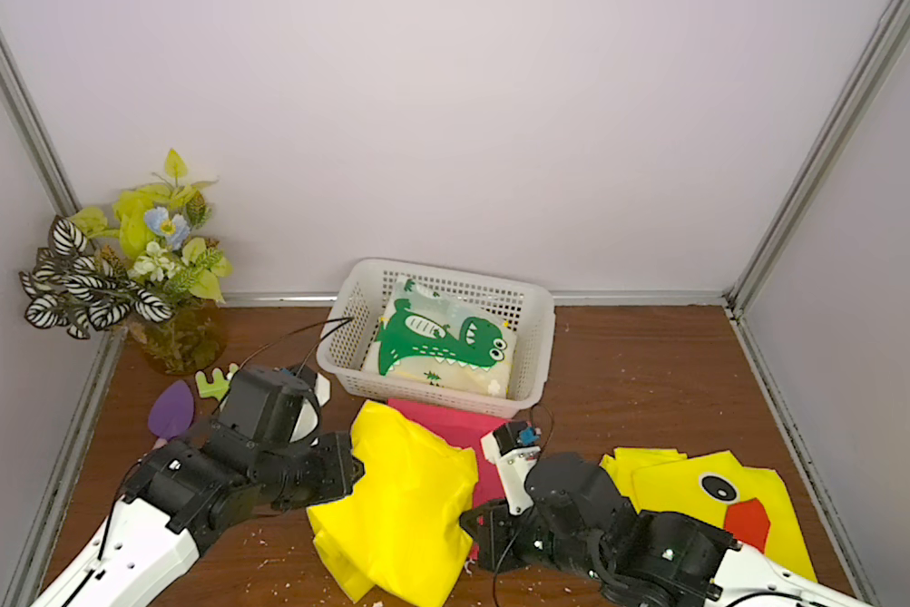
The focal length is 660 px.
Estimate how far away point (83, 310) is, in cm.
91.3
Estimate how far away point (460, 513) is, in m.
0.739
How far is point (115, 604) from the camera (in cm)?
45.2
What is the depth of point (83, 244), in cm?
95.4
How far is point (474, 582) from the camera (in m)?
0.894
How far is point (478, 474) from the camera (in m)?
0.736
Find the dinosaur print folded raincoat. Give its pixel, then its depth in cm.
(434, 335), 108.4 cm
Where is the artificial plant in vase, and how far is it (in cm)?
(152, 265), 96.2 cm
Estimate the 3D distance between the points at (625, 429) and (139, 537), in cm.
80.5
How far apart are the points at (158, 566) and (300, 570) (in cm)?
45.2
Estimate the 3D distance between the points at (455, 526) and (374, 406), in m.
0.168
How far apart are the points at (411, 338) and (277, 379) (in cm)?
51.9
